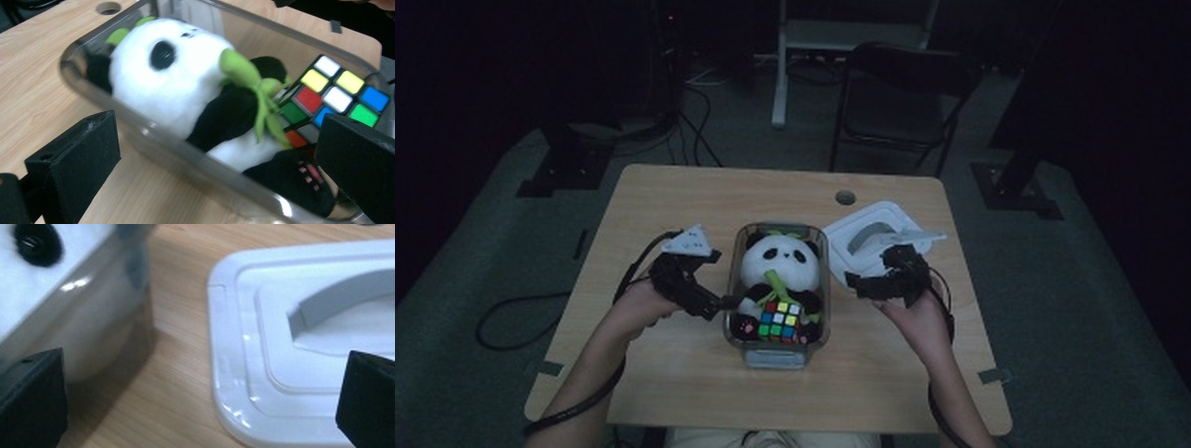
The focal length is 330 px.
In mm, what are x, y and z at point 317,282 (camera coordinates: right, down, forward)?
(98, -44, 285)

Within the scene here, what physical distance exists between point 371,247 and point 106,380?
0.250 meters

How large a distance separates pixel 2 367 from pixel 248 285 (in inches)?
8.67

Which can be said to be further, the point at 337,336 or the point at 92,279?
the point at 337,336

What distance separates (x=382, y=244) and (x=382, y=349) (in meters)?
0.107

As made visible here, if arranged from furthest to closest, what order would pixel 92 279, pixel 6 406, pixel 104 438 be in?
pixel 104 438 → pixel 92 279 → pixel 6 406

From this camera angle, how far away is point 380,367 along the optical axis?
0.279 ft

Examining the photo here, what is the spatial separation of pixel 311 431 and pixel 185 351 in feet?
0.342

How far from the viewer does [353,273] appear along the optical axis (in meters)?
0.290

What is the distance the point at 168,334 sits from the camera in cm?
26.4

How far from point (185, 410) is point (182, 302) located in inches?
3.77

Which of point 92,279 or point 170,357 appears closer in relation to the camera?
point 92,279

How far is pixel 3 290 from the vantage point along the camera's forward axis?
0.139 m

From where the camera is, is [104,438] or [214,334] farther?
[214,334]

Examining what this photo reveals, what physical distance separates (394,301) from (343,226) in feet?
0.298

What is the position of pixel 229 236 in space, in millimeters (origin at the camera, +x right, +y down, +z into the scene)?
(29, -93, 322)

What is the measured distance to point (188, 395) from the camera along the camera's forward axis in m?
0.235

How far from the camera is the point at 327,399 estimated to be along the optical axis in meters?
0.230

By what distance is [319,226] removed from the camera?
0.324 metres

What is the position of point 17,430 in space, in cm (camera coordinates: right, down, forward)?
(-3.8, 2.0, 6.6)

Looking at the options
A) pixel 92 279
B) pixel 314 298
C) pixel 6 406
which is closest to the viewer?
pixel 6 406

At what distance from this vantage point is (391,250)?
29.9cm

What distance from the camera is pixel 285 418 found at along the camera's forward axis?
22.2 cm
